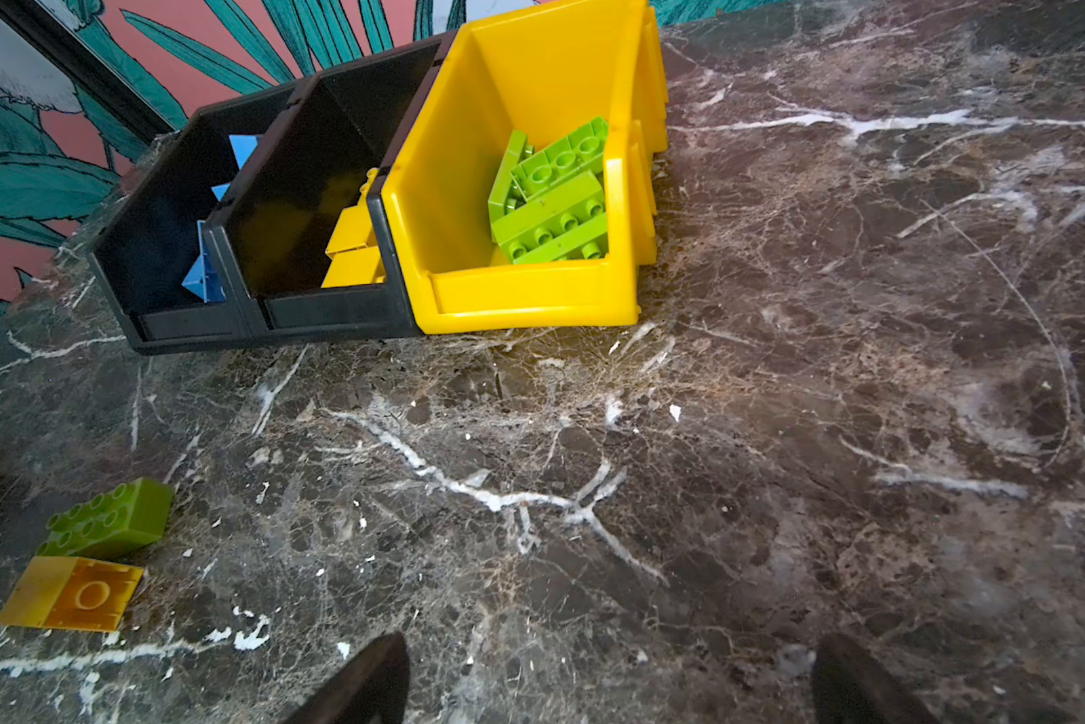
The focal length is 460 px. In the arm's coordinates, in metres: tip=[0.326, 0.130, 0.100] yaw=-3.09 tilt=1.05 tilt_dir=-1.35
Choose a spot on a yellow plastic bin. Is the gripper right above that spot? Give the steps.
Yellow plastic bin: pixel (555, 65)
Spot straight below the gripper: (671, 677)
Error right in the picture ≈ -0.036 m
Error up in the picture ≈ 0.307 m
Picture right, in the arm's axes = (cos(yaw), sin(yaw)) = (cos(-3.09), sin(-3.09)) = (-0.999, -0.052)
Picture up, in the arm's axes = (-sin(yaw), cos(yaw)) = (0.052, -0.999)
Move = error right · picture right + error up · picture up = -0.036 · (-0.999, -0.052) + 0.307 · (0.052, -0.999) = (0.052, -0.305) m
New position = tip + move = (0.326, 0.130) + (0.052, -0.305) = (0.378, -0.175) m
Length of the move = √(0.052² + (-0.305)²) = 0.309 m
Lined up (within 0.02 m)? 0.309 ≥ 0.02, so no
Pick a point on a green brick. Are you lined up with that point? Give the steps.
Green brick: pixel (505, 189)
Spot straight below the gripper: (671, 677)
Error right in the picture ≈ -0.071 m
Error up in the picture ≈ 0.231 m
Picture right, in the arm's axes = (cos(yaw), sin(yaw)) = (cos(-3.09), sin(-3.09)) = (-0.999, -0.052)
Picture up, in the arm's axes = (-sin(yaw), cos(yaw)) = (0.052, -0.999)
Move = error right · picture right + error up · picture up = -0.071 · (-0.999, -0.052) + 0.231 · (0.052, -0.999) = (0.083, -0.227) m
New position = tip + move = (0.326, 0.130) + (0.083, -0.227) = (0.409, -0.097) m
Length of the move = √(0.083² + (-0.227)²) = 0.242 m
Lined up (within 0.02 m)? 0.242 ≥ 0.02, so no
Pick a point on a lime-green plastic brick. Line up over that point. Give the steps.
Lime-green plastic brick: pixel (107, 526)
Spot straight below the gripper: (671, 677)
Error right in the picture ≈ -0.313 m
Error up in the picture ≈ 0.074 m
Picture right, in the arm's axes = (cos(yaw), sin(yaw)) = (cos(-3.09), sin(-3.09)) = (-0.999, -0.052)
Picture up, in the arm's axes = (-sin(yaw), cos(yaw)) = (0.052, -0.999)
Move = error right · picture right + error up · picture up = -0.313 · (-0.999, -0.052) + 0.074 · (0.052, -0.999) = (0.317, -0.058) m
New position = tip + move = (0.326, 0.130) + (0.317, -0.058) = (0.643, 0.072) m
Length of the move = √(0.317² + (-0.058)²) = 0.322 m
Lined up already (within 0.02 m)? 0.322 ≥ 0.02, so no
